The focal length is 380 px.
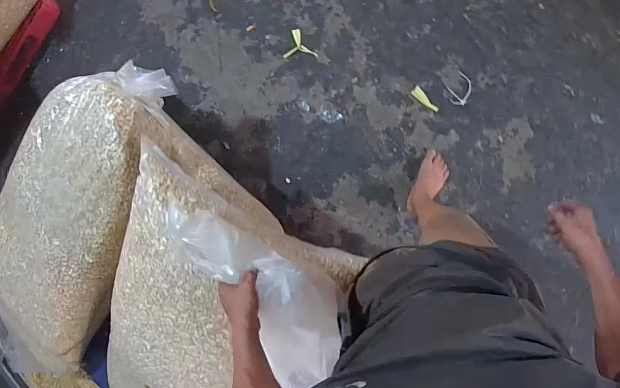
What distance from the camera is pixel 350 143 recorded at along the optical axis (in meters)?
1.32

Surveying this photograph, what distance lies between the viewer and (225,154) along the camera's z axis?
55.40 inches

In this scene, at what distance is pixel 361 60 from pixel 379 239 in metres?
0.64

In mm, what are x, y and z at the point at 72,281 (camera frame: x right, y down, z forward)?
(-686, 266, 914)

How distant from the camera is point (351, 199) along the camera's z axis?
4.370ft

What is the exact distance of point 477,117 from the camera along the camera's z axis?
1.23 m

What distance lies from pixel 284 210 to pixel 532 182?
92.3 cm

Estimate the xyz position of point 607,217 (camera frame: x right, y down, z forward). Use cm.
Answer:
(117.7, 13.7, 117.5)

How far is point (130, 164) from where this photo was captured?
882 mm

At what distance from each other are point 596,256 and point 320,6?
1221 mm

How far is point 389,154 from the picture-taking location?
1.31 m

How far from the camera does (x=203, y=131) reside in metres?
1.41

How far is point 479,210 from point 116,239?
119.4 centimetres

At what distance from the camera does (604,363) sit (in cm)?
35.1

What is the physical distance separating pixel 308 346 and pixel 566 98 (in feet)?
4.12

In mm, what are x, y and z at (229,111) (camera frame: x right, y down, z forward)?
(-307, -300, 1378)

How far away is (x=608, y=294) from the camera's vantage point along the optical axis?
1.311 feet
